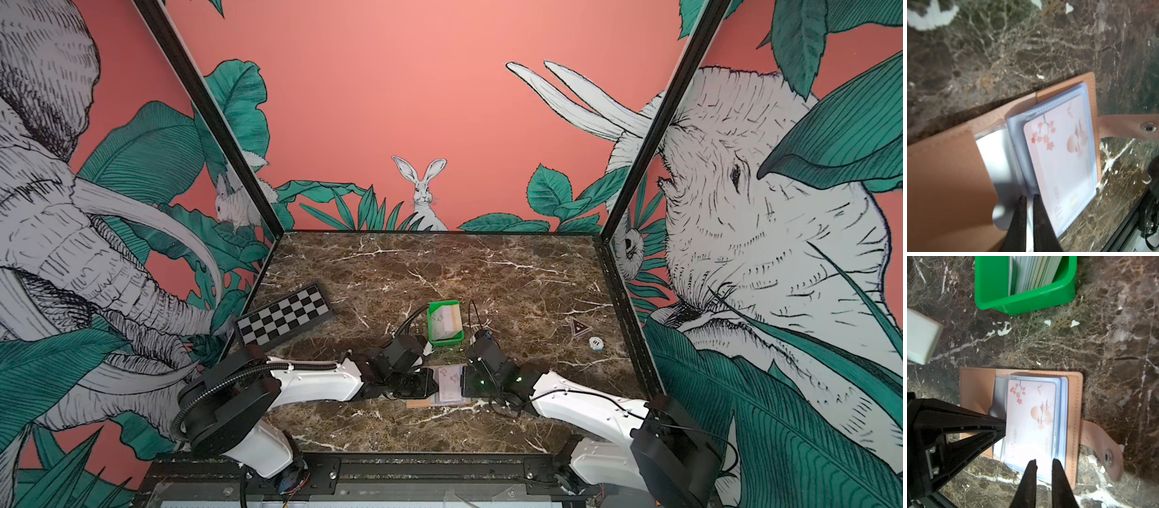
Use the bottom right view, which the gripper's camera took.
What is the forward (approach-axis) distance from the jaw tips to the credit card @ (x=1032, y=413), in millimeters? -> 54 mm
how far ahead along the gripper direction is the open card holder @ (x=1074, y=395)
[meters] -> 0.050 m
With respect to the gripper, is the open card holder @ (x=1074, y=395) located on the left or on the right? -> right
